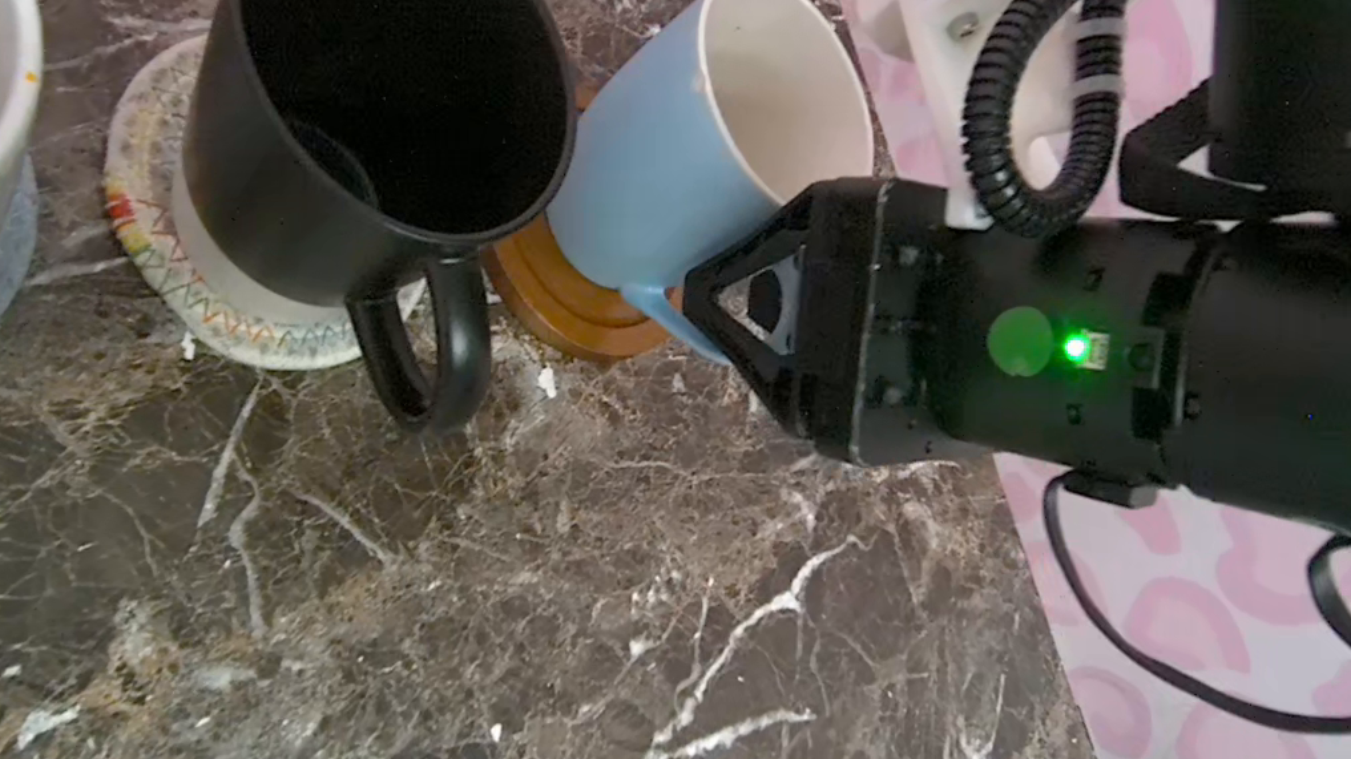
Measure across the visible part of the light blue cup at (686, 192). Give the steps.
Real size ≈ 11.5 cm
Edge pixels: (613, 289), (823, 16)
Size in pixels = √((823 - 613)² + (289 - 16)²) = 344 px
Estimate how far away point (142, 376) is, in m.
0.259
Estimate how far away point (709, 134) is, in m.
0.262
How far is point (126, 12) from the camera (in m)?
0.282
